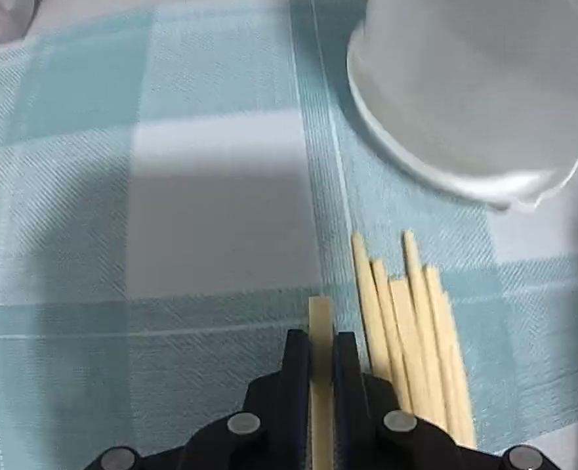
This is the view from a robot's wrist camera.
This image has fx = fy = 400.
[INFO] the checked tablecloth at 70,207 camera depth: 14.8 centimeters
[INFO] the spot at 533,22 camera depth: 7.4 centimeters
[INFO] the spot at 569,375 camera depth: 13.1 centimeters
[INFO] the spot at 168,34 camera depth: 18.0 centimeters
[INFO] the spot at 102,148 camera depth: 15.7 centimeters
[INFO] the spot at 508,30 camera depth: 8.1 centimeters
[INFO] the spot at 54,86 depth: 16.8 centimeters
